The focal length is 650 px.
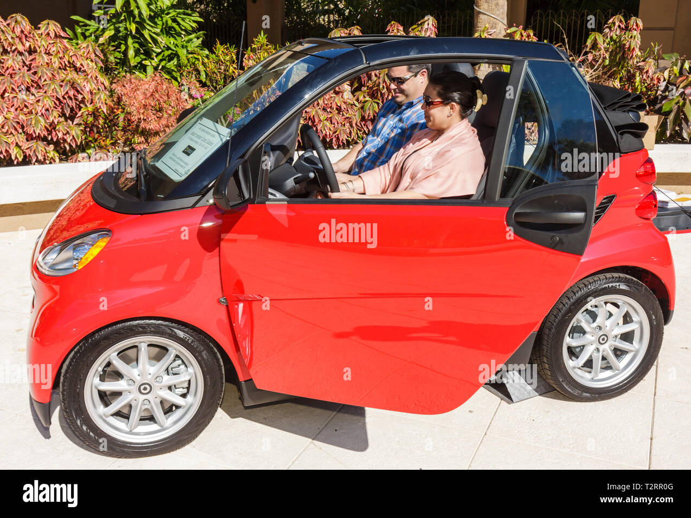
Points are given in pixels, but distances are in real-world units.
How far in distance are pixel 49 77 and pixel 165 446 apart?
17.4 ft

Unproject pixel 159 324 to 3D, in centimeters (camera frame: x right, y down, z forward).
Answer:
(-79, 28, 275)

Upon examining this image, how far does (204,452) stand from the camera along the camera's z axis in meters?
3.03

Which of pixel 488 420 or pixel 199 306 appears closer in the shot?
pixel 199 306

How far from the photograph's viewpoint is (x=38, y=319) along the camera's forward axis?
2.73 m

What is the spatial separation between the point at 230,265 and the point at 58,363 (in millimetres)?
827

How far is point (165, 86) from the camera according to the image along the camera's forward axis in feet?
23.6

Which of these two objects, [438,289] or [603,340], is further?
[603,340]

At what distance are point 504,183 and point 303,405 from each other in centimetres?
155

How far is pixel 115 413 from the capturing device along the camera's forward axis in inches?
117

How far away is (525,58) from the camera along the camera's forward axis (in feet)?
9.50

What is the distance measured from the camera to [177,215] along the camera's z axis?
272 cm

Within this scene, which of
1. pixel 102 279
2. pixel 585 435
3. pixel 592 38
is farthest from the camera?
pixel 592 38

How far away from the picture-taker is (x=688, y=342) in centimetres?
405

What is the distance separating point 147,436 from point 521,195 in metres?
2.01

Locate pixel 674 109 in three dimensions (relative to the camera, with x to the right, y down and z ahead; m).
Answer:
(3.96, -1.80, 7.76)

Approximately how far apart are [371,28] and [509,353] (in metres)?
13.8

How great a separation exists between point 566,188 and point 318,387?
4.64 ft

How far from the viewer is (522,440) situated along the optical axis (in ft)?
10.3

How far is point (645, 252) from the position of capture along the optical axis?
325cm

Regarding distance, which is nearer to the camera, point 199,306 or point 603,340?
point 199,306

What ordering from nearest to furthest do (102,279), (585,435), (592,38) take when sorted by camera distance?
(102,279), (585,435), (592,38)

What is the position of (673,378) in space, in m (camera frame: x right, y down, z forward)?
(1.87, 0.68, 3.67)
